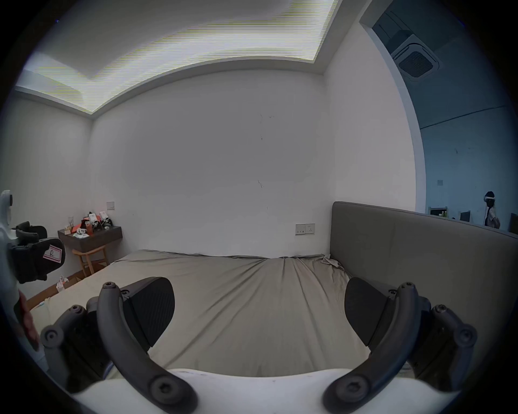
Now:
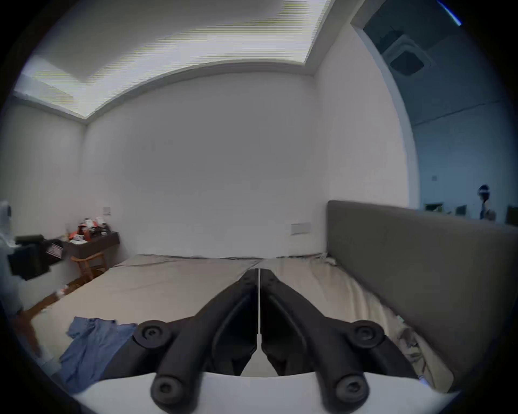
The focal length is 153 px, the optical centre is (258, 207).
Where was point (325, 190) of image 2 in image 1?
[330, 191]
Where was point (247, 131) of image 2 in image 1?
[253, 129]
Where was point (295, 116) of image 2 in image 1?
[303, 116]
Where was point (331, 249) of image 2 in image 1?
[334, 251]
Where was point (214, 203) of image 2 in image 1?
[218, 201]
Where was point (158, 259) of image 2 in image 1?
[160, 255]
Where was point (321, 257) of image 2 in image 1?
[324, 259]
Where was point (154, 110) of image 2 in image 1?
[161, 105]
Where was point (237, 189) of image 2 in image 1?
[242, 187]
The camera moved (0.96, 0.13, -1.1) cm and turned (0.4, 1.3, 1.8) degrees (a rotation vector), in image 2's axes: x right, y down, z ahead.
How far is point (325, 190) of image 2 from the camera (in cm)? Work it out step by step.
Match in image 1: (330, 191)
Lens distortion: too large to triangulate
Depth by eye ~ 130.2 cm
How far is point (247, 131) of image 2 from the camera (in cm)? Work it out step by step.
Match in image 1: (253, 129)
Lens distortion: too large to triangulate
Depth by eye ~ 123.5 cm
